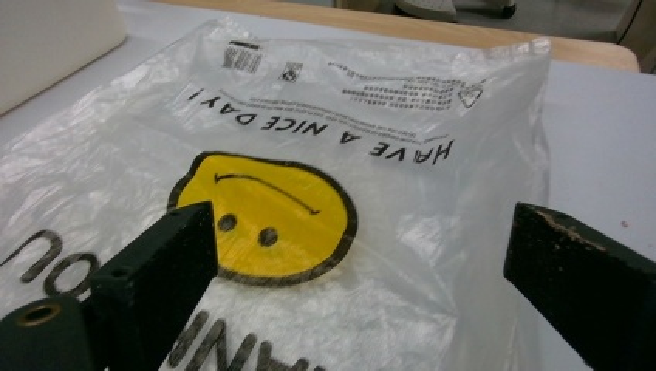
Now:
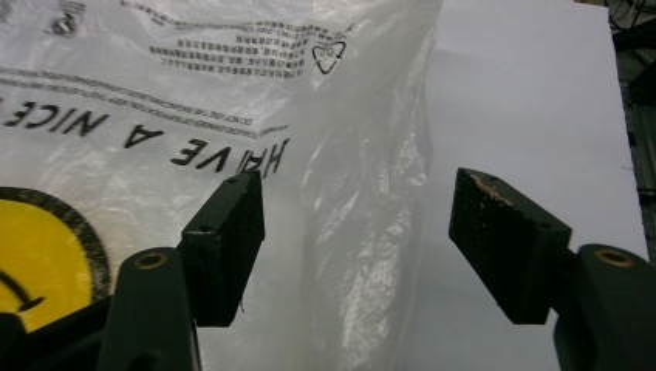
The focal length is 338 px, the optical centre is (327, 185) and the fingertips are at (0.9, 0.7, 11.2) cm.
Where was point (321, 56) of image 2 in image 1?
[465, 97]
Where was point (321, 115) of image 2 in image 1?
[464, 129]
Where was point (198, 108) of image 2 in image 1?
[379, 126]
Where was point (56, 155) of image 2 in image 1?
[301, 144]
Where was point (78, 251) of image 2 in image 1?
[334, 192]
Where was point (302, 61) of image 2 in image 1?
[450, 100]
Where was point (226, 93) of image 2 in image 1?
[396, 118]
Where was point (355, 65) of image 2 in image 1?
[489, 103]
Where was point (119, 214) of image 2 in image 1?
[344, 177]
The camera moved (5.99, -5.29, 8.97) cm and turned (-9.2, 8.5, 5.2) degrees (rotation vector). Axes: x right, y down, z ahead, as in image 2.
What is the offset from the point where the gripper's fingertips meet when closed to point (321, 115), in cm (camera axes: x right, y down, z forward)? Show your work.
In image 1: (464, 129)
Lens distortion: small
Corrected for the turn = (464, 129) rotated by (9.2, -8.5, -5.2) degrees = (405, 65)
Disparity in x = 405 - 321 = 84 px
Pixels from centre = 405 - 327 = 78 px
Depth = (focal length * move right - pixels from centre * move ahead) / disparity = (338 * 5.99 - 78 * 8.97) / 84 = (2024.62 - 699.66) / 84 = 1324.96 / 84 = 15.8 cm
Right of the camera = (x - centre x) * depth / focal length = (321 - 327) * 15.8 / 338 = -0.3 cm
Down from the camera = (y - centre y) * depth / focal length = (115 - 185) * 15.8 / 338 = -3.3 cm
Offset = (right, down, depth) - fingertips = (-0.3, -3.3, 15.8) - (0.9, 0.7, 11.2) = (-1.2, -4.0, 4.6) cm
Between the fingers? no
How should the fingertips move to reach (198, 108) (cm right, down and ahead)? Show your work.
In image 1: (379, 126)
Lens distortion: small
Corrected for the turn = (379, 126) rotated by (9.2, -8.5, -5.2) degrees = (321, 67)
Disparity in x = 321 - 198 = 123 px
Pixels from centre = 321 - 327 = -6 px
Depth = (focal length * move right - pixels from centre * move ahead) / disparity = (338 * 5.99 - (-6) * 8.97) / 123 = (2024.62 - (-53.82)) / 123 = 2078.44 / 123 = 16.9 cm
Right of the camera = (x - centre x) * depth / focal length = (198 - 327) * 16.9 / 338 = -6.4 cm
Down from the camera = (y - centre y) * depth / focal length = (108 - 185) * 16.9 / 338 = -3.8 cm
Offset = (right, down, depth) - fingertips = (-6.4, -3.8, 16.9) - (0.9, 0.7, 11.2) = (-7.3, -4.5, 5.7) cm
Between the fingers? no
